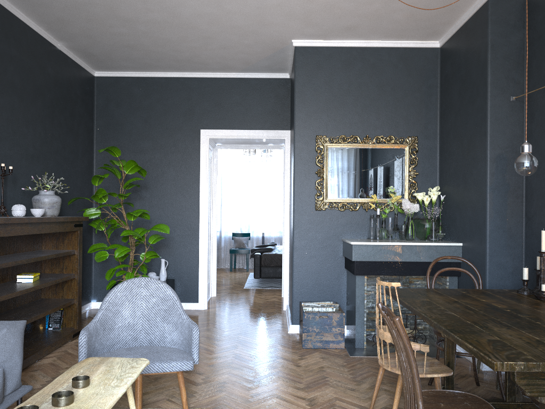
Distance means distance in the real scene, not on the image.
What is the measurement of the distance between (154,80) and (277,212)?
511cm

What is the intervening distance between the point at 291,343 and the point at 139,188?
289 cm

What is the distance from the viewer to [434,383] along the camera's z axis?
3424 mm

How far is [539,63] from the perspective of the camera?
3562 millimetres

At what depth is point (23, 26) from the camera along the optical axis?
4.31 metres

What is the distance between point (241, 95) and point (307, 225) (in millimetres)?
2124

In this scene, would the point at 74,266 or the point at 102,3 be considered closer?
the point at 102,3

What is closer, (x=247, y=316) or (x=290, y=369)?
(x=290, y=369)

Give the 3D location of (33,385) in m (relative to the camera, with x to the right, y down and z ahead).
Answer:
(-1.67, 1.21, 3.30)

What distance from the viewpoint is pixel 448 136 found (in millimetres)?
4612

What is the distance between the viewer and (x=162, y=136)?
601 centimetres

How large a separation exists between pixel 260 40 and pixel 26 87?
2.29 meters

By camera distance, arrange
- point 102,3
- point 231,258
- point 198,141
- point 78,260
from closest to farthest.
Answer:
point 102,3 → point 78,260 → point 198,141 → point 231,258

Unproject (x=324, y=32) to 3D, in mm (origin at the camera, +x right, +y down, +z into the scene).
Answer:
(509, -1758, 4631)

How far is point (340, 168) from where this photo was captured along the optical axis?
15.9 feet

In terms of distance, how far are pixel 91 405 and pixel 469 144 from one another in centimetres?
364

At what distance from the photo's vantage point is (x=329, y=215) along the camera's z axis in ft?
15.9

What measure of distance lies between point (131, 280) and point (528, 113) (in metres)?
3.22

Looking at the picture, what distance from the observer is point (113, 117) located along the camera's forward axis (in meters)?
6.01

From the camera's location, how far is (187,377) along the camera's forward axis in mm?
3482

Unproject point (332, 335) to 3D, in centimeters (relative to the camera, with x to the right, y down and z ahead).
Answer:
(54, 111, 426)

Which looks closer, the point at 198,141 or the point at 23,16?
the point at 23,16

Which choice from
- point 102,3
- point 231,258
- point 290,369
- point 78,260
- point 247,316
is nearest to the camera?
point 290,369
